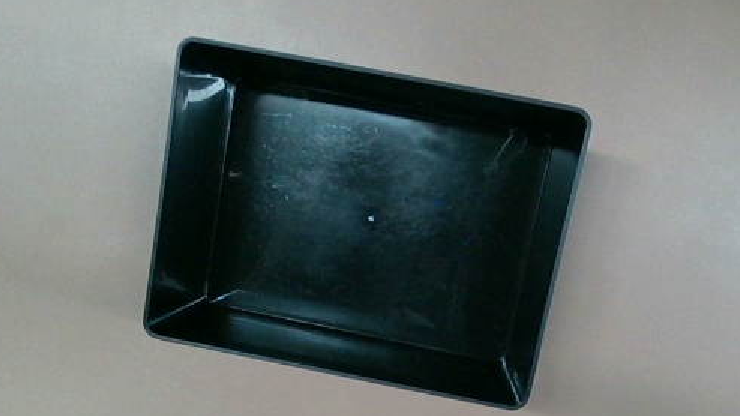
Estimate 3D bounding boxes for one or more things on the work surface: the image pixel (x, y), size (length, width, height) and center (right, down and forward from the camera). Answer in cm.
black plastic tray: [344, 220], [32.9, 24.6, 8.7], [-0.2, 1.5, 51.4] cm

